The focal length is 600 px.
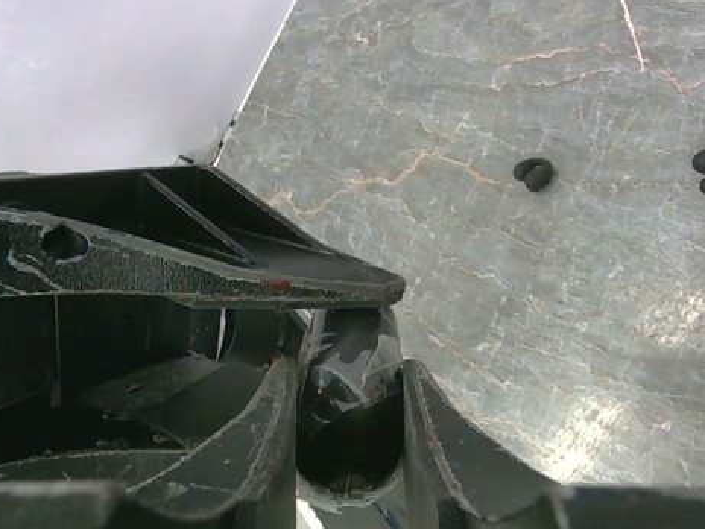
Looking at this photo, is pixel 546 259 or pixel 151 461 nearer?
pixel 151 461

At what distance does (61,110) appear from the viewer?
0.654 metres

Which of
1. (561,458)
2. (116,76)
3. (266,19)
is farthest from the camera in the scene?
(266,19)

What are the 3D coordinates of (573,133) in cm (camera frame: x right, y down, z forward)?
(14.9, -8.8, 39.8)

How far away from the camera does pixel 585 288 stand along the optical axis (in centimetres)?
37.1

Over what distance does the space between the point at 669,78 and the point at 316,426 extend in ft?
1.132

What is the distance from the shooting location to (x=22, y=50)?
0.603m

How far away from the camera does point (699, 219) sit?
0.333 meters

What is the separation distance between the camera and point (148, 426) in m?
0.162

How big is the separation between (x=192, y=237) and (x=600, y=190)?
0.295 metres

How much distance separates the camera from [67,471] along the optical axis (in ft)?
0.483

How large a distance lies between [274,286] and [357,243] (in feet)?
1.224

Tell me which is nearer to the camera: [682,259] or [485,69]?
[682,259]

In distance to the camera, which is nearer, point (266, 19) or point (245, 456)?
point (245, 456)

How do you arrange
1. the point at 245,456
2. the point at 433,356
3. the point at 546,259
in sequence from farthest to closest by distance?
the point at 433,356 > the point at 546,259 > the point at 245,456

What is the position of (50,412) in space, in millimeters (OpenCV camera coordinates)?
(-85, 42, 166)

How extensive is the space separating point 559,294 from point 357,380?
289 mm

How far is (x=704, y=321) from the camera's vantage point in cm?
32.1

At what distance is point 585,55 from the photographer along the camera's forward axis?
0.403 m

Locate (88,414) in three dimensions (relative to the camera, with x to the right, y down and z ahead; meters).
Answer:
(-0.074, 0.042, 0.166)

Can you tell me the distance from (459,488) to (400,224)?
1.383ft

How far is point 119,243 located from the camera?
0.445 feet

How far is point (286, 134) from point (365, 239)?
0.568 feet
